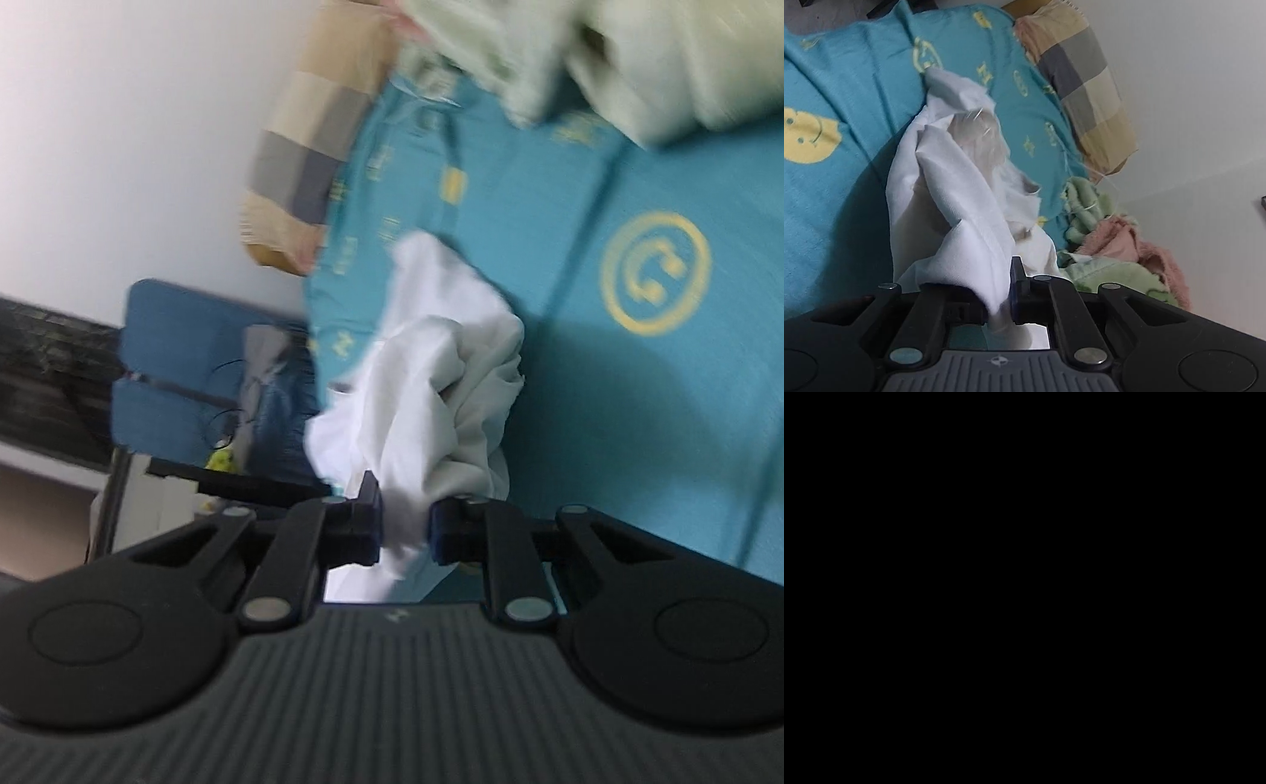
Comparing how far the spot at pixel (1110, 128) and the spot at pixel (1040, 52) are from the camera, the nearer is the spot at pixel (1040, 52).
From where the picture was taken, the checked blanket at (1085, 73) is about 104 cm away.
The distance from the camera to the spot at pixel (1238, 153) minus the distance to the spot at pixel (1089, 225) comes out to 51 cm.
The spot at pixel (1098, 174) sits 122 cm from the camera.
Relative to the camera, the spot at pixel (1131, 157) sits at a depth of 145 cm.
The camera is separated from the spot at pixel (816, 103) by 23 cm.
